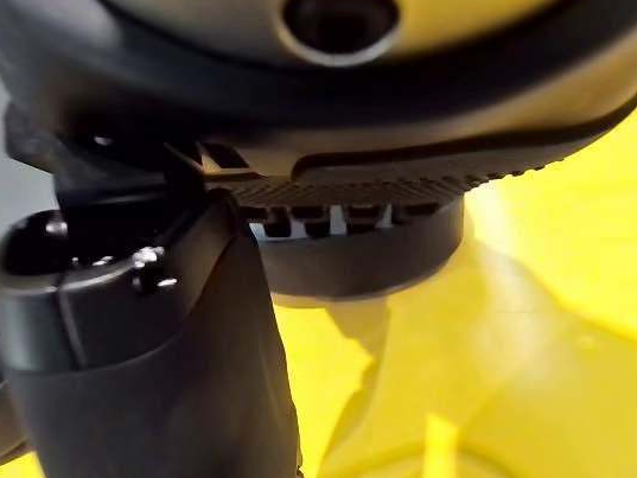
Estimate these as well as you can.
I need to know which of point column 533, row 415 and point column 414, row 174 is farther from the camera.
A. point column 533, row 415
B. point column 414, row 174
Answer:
A
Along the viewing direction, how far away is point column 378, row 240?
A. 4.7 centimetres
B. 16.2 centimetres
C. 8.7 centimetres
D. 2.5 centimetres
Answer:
B
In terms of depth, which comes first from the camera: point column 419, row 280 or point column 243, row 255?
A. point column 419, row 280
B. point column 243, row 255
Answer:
B
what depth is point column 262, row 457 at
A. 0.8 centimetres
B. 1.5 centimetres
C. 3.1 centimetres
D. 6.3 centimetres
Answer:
D
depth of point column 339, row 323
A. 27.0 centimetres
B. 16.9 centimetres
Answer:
B
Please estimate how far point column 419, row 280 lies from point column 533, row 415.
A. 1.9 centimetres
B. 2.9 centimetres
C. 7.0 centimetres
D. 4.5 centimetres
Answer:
C
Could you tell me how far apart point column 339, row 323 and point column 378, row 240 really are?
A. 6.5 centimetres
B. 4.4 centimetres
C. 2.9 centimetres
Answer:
B
